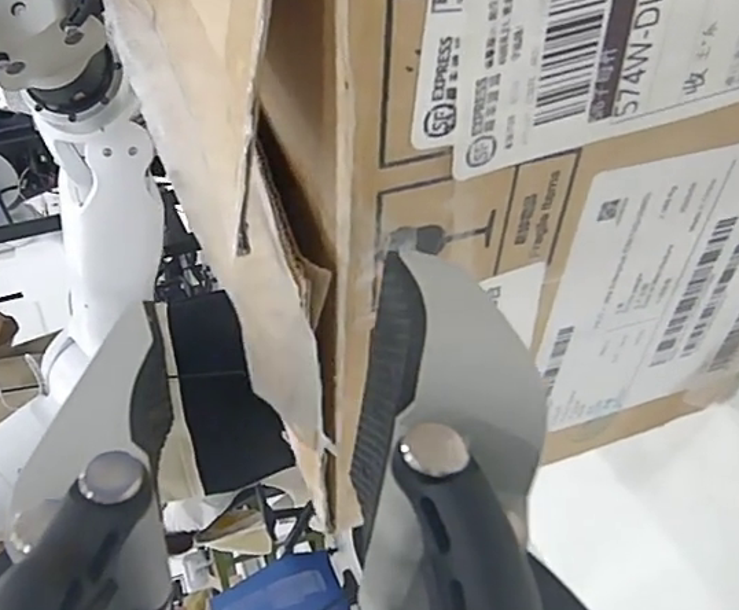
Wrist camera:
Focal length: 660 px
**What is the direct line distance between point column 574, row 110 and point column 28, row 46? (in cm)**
Around 32.9 centimeters, point to point.

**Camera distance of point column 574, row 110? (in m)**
0.140 meters from the camera.

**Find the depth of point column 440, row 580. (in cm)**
Its depth is about 7.2 centimeters.

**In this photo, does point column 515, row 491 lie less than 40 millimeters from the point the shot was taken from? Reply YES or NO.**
NO

